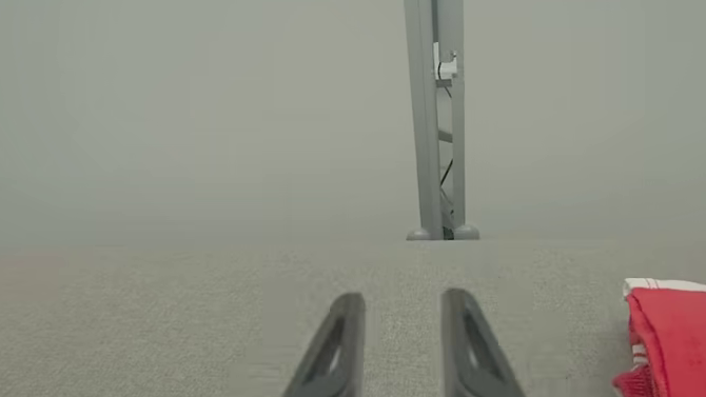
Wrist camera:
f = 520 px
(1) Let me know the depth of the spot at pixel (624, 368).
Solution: The spot at pixel (624, 368) is at a depth of 300 mm.
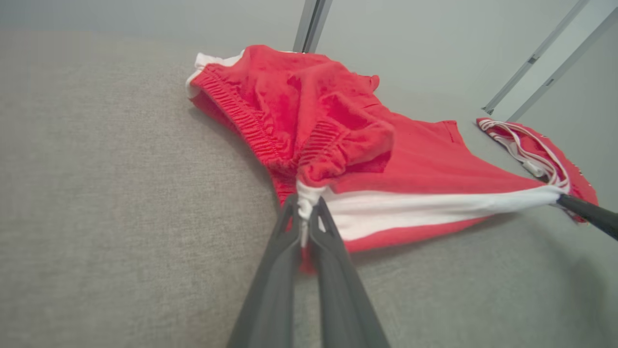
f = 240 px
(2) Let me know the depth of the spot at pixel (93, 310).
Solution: The spot at pixel (93, 310) is at a depth of 93 mm.
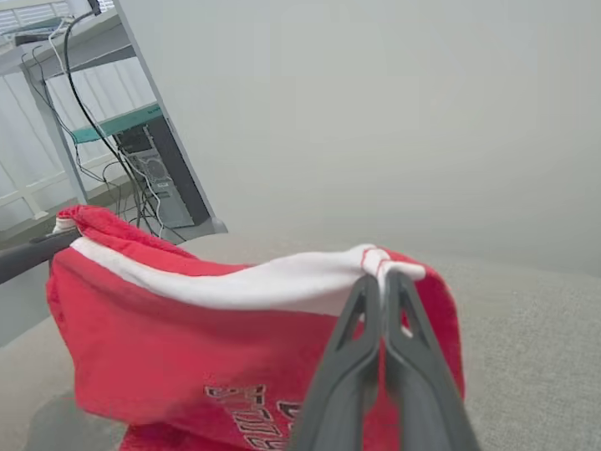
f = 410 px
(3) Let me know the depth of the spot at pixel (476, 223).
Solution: The spot at pixel (476, 223) is at a depth of 672 mm.
